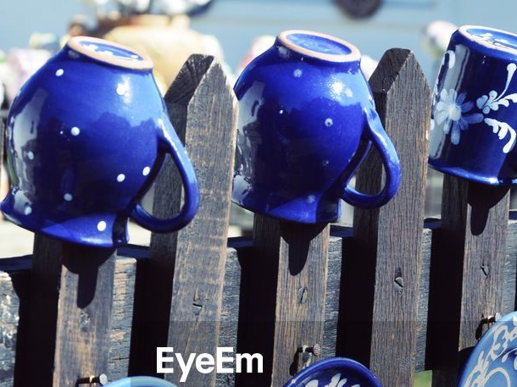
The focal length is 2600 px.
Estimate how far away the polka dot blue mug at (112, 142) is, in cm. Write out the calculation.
Edge pixels: (98, 38), (98, 248)
True size ≈ 12.2 cm
Size in pixels = 248 - 38 = 210 px
Distance from the camera = focal length * true size / size in pixels = 2600 * 12.2 / 210 = 151.0 cm
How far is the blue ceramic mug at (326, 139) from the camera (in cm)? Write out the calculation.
Edge pixels: (317, 32), (317, 224)
True size ≈ 11.9 cm
Size in pixels = 224 - 32 = 192 px
Distance from the camera = focal length * true size / size in pixels = 2600 * 11.9 / 192 = 161.1 cm
